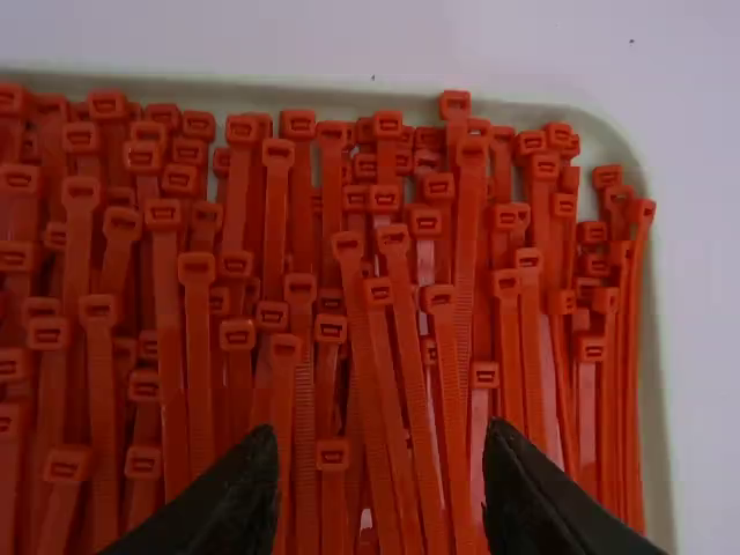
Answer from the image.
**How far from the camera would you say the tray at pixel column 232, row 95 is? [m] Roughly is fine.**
Roughly 0.14 m.

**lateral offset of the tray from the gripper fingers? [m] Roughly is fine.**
0.04 m left.

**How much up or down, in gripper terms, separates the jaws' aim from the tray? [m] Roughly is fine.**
0.06 m up.

